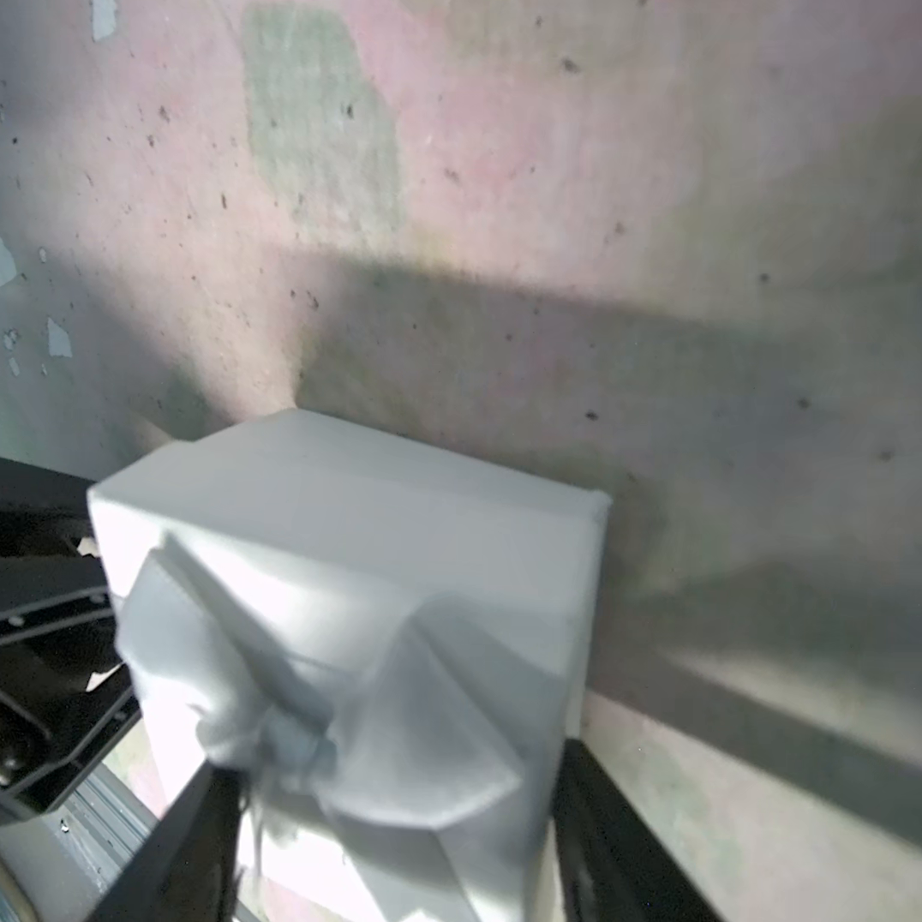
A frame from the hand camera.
Relative to the gripper's current aim, how far over and up or down is the white ribbon bow at pixel (421, 732) (inches)?
Answer: right 0.2 in, up 1.0 in
